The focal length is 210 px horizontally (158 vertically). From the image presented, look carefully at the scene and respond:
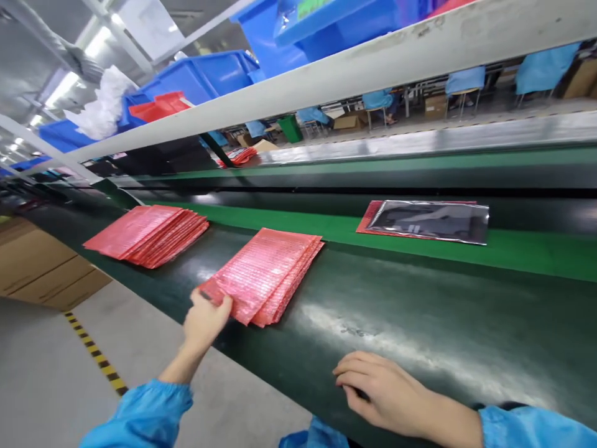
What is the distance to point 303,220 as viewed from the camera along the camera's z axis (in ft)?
2.326

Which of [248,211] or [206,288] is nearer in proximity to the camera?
[206,288]

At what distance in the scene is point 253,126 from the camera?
3549 millimetres

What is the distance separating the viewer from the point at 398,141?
3.226 ft

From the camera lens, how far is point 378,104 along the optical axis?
2770 mm

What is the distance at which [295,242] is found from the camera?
1.812 feet

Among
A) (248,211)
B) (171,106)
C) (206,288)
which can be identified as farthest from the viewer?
(248,211)

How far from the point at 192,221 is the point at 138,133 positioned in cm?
43.9

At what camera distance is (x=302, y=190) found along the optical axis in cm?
95.4

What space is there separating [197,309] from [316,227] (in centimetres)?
39.8

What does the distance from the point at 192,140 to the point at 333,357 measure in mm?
2156

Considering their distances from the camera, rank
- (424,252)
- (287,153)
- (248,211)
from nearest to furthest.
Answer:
(424,252)
(248,211)
(287,153)

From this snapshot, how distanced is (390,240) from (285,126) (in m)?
3.801

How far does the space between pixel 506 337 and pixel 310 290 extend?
353mm

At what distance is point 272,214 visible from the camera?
2.582 feet

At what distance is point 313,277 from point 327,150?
1.018 meters

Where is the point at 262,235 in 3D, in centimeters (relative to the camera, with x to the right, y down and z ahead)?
(-10.1, 4.6, 61.5)

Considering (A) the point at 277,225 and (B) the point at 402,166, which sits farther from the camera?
(B) the point at 402,166

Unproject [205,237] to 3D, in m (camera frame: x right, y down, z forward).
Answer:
(-0.352, 0.067, 0.835)

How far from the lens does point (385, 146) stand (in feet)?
3.217

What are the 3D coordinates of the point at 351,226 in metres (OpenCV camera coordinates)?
(0.163, 0.008, 0.611)

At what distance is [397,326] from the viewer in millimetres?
359
